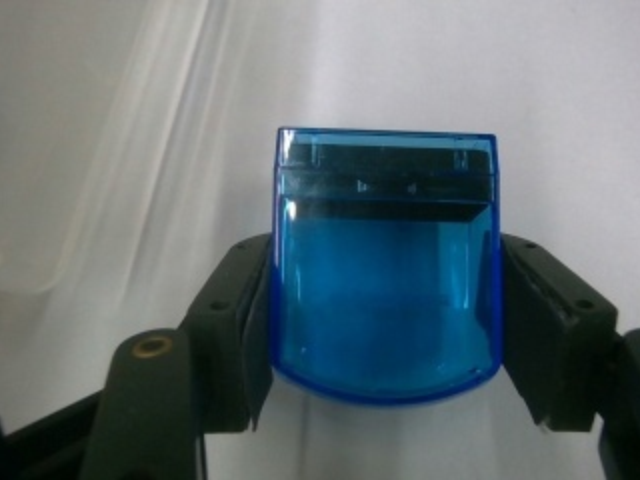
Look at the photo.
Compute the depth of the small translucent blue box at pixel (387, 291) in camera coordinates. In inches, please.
3.2in.
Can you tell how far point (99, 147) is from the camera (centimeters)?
12.7cm.
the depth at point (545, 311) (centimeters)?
7.1cm.
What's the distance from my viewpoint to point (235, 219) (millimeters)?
123mm.
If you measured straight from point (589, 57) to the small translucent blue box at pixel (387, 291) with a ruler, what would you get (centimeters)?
12.6cm.
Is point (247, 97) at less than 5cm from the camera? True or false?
False.
